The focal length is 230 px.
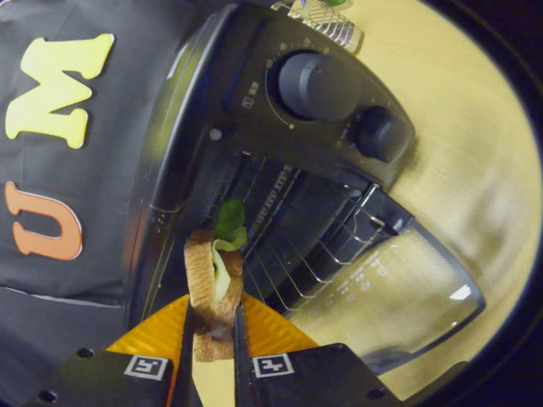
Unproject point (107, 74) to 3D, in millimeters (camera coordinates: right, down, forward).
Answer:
(-320, -332, 317)

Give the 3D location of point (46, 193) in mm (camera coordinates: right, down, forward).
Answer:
(-578, -40, 379)

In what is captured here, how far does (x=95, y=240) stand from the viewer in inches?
19.54

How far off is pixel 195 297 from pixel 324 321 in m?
0.172

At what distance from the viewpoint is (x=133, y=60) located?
322mm

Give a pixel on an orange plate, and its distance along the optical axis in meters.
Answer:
[278, 333], 0.091 meters

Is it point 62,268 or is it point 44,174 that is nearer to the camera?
point 44,174

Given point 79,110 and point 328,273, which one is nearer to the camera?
point 328,273

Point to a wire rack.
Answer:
(312, 232)

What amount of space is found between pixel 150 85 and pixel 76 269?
0.689 meters

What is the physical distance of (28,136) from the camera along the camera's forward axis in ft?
0.959

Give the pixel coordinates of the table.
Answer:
(465, 135)

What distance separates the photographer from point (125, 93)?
0.355 metres

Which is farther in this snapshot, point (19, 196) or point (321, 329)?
point (19, 196)

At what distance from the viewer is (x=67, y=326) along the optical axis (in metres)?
0.457

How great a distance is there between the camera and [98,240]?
50.0 centimetres

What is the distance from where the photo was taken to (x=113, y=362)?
0.150 feet

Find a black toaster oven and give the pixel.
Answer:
(249, 113)

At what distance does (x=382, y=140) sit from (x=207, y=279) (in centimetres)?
13.6

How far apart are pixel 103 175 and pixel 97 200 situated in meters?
0.082

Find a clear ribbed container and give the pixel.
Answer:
(329,19)

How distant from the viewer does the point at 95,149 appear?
38.8 centimetres
